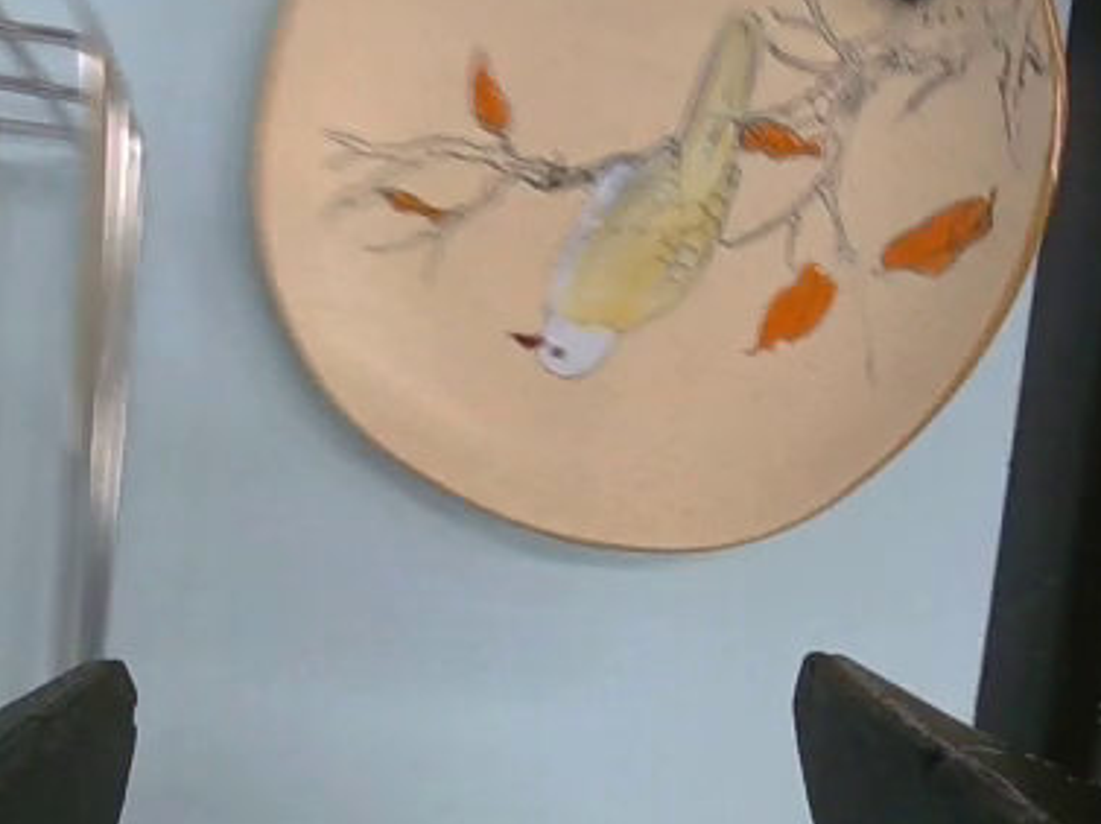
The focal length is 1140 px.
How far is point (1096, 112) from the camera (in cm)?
34.1
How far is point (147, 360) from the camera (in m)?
0.331
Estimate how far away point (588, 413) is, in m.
0.320
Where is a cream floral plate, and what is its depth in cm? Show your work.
Position in the image: (649, 220)
Endpoints: (255, 195), (1049, 195)
Size in the image = 1049 - 255 = 794 px
Actual size ~ 20.4 cm
Distance from the camera = focal length * actual size / size in the image = 1140 * 20.4 / 794 = 29.3 cm
